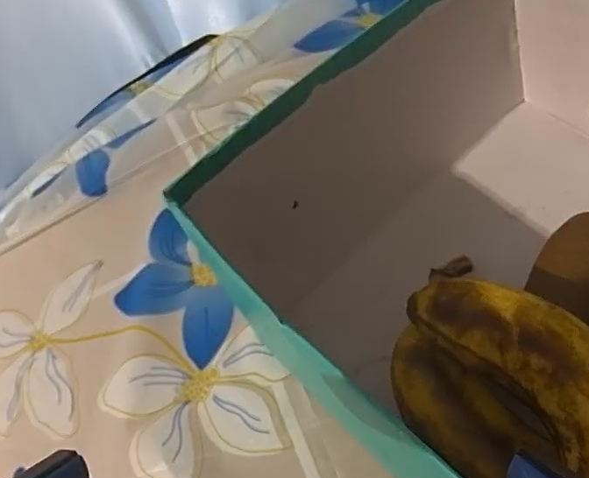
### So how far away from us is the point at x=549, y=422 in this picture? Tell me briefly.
20.0 centimeters.

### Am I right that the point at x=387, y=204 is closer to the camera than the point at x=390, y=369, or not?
No.

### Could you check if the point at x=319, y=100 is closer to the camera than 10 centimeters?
No.

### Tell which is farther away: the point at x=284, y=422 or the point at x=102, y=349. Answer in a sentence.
That's the point at x=102, y=349.

